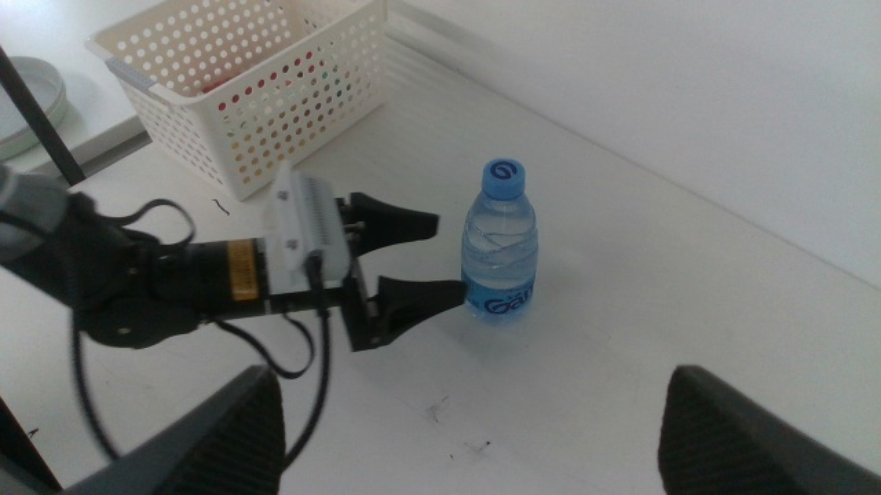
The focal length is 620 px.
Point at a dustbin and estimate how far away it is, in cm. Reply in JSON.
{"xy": [248, 83], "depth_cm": 58.2}
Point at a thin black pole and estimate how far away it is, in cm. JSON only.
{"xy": [33, 112], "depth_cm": 62.3}
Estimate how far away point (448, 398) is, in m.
0.51
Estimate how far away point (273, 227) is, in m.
0.41
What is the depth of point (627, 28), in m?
0.61
